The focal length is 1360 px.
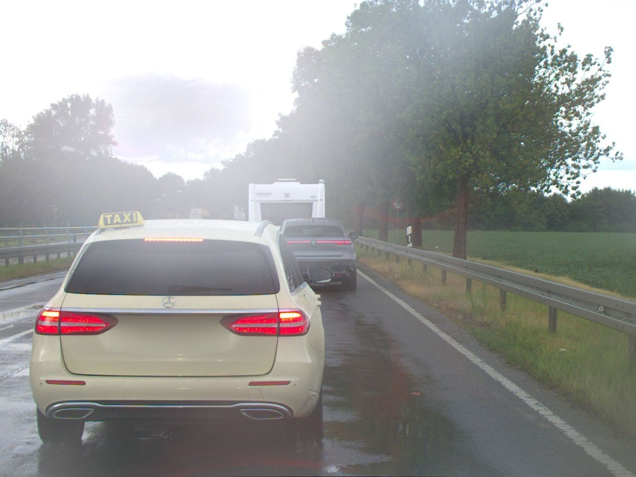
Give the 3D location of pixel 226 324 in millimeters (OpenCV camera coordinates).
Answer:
(-529, 494, 7856)

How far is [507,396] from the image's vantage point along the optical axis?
1165 centimetres

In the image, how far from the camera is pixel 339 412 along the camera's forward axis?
25.5 feet

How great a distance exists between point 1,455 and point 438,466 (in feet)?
8.57

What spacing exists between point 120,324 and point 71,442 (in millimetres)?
722

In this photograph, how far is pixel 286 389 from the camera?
791 cm

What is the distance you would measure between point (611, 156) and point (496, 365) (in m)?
34.4

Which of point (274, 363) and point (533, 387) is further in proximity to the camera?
point (533, 387)

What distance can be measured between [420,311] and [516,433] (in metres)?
12.1

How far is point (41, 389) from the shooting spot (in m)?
7.84

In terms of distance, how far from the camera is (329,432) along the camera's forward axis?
924 cm

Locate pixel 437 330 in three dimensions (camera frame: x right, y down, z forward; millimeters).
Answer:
(1614, 1223, 18321)

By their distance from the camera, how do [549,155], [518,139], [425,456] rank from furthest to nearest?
[518,139], [549,155], [425,456]

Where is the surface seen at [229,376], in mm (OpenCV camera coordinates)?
(-512, 789, 7846)

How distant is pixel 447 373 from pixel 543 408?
2.59m

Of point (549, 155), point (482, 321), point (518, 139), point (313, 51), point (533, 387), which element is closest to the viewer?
point (533, 387)

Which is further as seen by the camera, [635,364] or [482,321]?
[482,321]

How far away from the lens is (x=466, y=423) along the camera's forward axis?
1010cm

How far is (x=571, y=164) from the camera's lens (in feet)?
159

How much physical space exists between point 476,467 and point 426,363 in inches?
232

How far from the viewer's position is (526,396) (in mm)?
11521

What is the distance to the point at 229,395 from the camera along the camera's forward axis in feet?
25.4

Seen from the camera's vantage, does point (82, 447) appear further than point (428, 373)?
No
